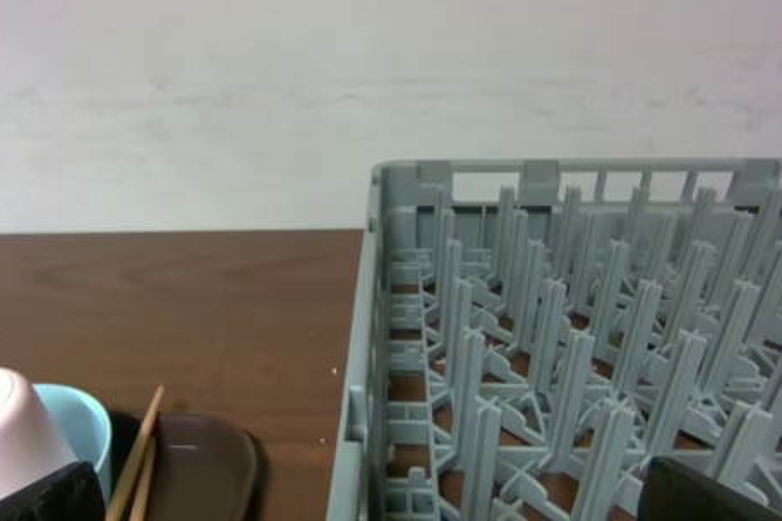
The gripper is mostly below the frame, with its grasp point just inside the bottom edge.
Measured along the approach axis, the fingertips are short of the tray at (x=697, y=314) by 0.290 m.
In the left-right direction, the tray at (x=697, y=314) is displaced from the claw by 0.242 m to the right.
